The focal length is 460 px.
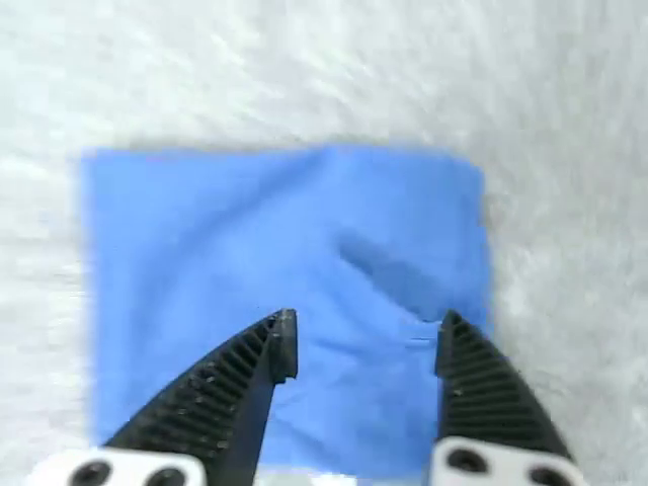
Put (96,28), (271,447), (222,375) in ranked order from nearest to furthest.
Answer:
(222,375) < (96,28) < (271,447)

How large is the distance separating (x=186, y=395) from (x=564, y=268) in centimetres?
19.2

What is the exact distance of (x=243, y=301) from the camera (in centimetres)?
22.4

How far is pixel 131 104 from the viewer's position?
8.08 inches

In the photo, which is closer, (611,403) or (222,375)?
(222,375)

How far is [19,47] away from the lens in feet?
0.657

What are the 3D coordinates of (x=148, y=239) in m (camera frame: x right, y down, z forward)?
(-0.078, 0.000, 0.218)

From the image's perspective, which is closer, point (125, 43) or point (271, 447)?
point (125, 43)

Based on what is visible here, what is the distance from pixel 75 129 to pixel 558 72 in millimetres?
214

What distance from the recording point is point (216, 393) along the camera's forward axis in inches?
3.70

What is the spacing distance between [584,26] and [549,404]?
177 mm

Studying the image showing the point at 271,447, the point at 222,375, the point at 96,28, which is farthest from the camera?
the point at 271,447

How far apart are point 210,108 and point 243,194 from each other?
1.60 inches

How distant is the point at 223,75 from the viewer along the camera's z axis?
0.664ft

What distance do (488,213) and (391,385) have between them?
96 millimetres

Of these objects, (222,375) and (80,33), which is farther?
(80,33)

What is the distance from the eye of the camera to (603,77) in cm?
20.1

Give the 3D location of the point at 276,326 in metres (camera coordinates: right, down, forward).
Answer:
(-0.010, 0.023, 0.122)

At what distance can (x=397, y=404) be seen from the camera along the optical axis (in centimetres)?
23.2

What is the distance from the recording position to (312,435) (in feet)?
0.771

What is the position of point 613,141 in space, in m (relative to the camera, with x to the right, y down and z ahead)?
(0.134, -0.044, 0.207)

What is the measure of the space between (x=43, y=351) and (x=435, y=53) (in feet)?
0.766

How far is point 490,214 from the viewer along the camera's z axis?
0.214 m
